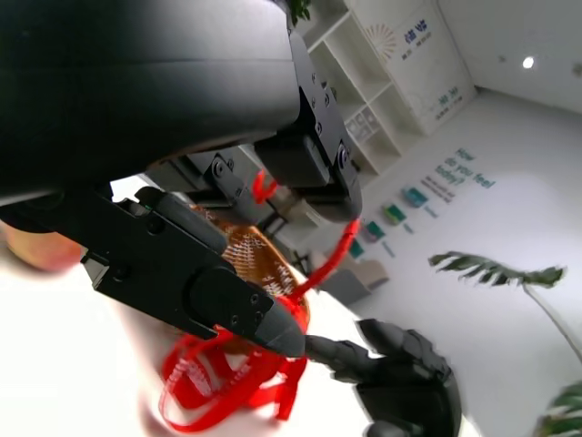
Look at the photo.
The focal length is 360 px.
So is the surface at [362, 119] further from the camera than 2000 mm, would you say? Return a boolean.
True
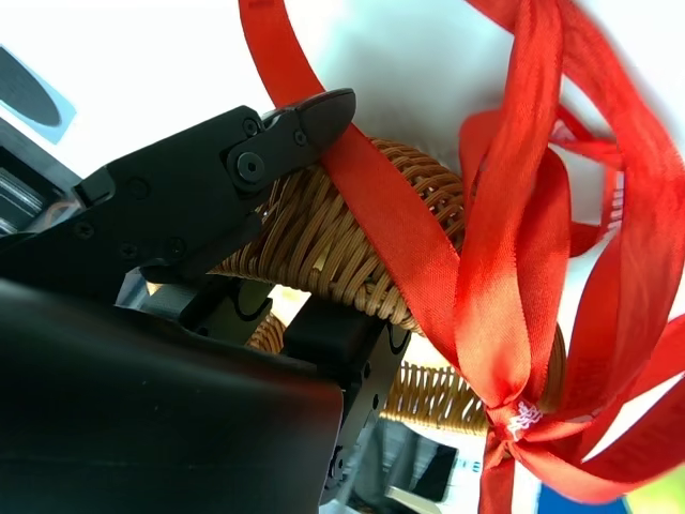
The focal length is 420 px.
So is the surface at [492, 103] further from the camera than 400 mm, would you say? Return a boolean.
False
